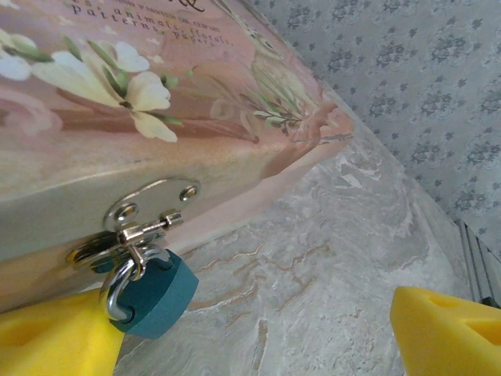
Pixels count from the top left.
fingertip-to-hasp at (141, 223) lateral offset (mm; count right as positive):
-27
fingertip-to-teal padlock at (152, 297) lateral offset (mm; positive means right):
-27
